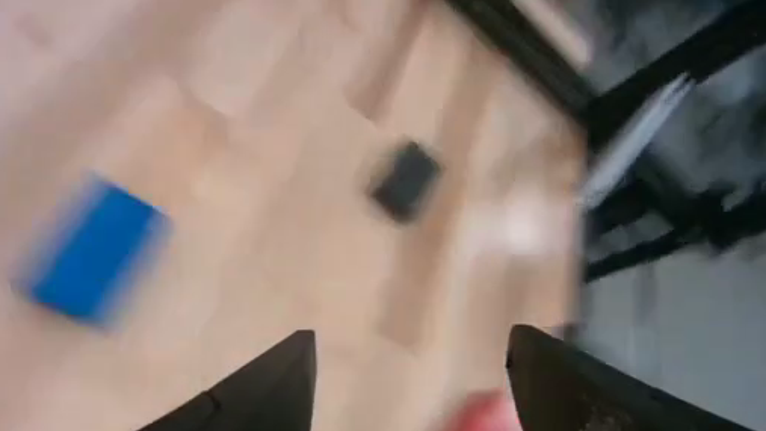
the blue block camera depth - 220mm
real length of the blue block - 65mm
